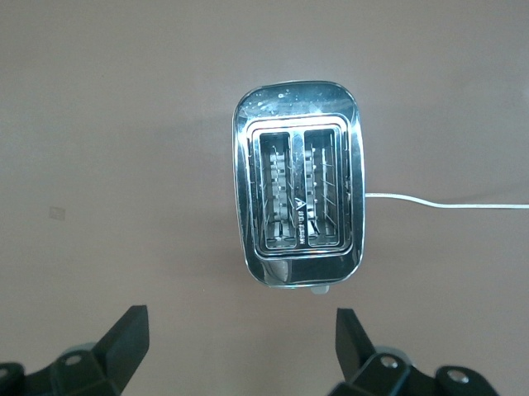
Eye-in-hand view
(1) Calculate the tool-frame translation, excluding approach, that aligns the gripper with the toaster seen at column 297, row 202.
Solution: 5.0 cm right / 3.0 cm up
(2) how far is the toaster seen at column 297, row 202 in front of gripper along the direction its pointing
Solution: 22.3 cm
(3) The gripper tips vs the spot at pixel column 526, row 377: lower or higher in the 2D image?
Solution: higher
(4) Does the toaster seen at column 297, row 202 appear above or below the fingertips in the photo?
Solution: above
